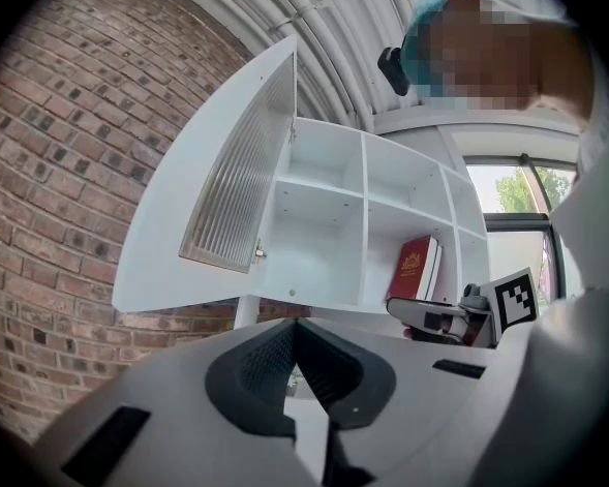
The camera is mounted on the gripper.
point (391, 117) behind point (393, 327) (depth)	29.3cm
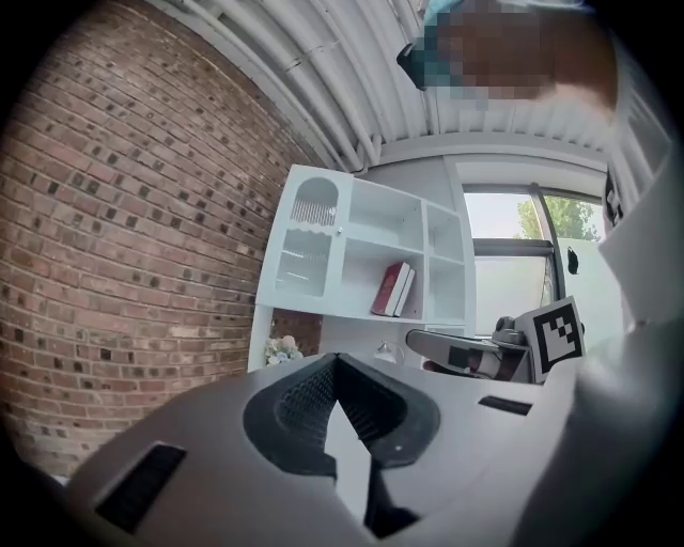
point (343, 147) behind point (280, 267) (depth)	50.5cm
